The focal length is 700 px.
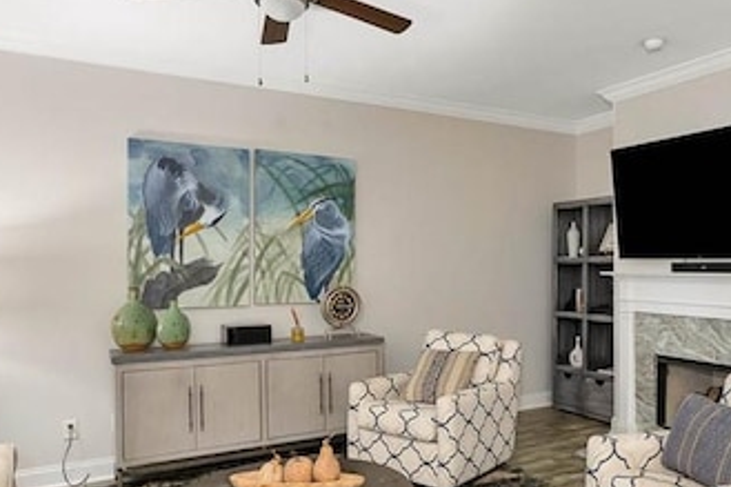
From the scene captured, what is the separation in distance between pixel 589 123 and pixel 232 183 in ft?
10.1

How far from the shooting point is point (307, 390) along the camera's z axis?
4447mm

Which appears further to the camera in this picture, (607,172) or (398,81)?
(607,172)

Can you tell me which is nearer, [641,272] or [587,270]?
[641,272]

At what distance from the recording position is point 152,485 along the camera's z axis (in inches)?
161

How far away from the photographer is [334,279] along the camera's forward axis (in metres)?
5.05

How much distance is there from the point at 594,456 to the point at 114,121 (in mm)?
3409

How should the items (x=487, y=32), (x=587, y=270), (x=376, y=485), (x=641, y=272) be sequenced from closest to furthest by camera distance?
(x=376, y=485)
(x=487, y=32)
(x=641, y=272)
(x=587, y=270)

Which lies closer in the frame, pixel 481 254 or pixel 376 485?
pixel 376 485

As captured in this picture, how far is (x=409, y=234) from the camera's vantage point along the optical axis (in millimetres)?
5374

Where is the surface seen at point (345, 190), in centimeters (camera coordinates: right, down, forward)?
(-11, -36, 513)

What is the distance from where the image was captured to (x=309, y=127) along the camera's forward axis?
16.7 feet

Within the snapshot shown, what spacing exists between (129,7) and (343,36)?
1062mm

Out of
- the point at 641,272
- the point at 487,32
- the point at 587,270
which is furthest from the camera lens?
the point at 587,270

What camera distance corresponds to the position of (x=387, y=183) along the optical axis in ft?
17.4

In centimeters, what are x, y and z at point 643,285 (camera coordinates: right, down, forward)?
(191, 29, 458)

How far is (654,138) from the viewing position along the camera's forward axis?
4.56 m

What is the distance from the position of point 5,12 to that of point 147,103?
2.99 ft

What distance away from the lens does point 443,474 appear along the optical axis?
3626mm

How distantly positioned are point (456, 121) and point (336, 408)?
2471 mm

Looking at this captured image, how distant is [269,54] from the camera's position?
444 cm

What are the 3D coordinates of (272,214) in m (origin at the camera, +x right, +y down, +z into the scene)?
(-0.59, -0.17, 4.88)

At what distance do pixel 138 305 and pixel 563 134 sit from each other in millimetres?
3784
